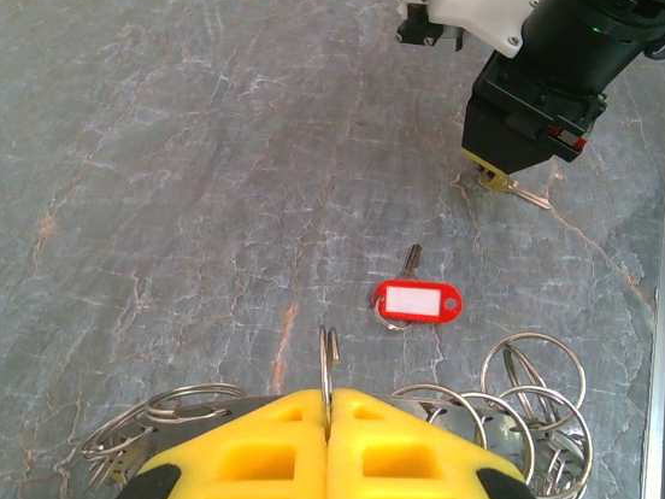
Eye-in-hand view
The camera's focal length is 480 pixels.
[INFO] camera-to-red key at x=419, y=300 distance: 27cm
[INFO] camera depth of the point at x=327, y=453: 7cm
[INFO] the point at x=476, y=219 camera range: 33cm
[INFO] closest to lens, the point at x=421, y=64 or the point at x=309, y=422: the point at x=309, y=422
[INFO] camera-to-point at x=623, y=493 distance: 22cm
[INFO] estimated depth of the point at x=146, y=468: 6cm
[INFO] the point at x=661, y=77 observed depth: 46cm
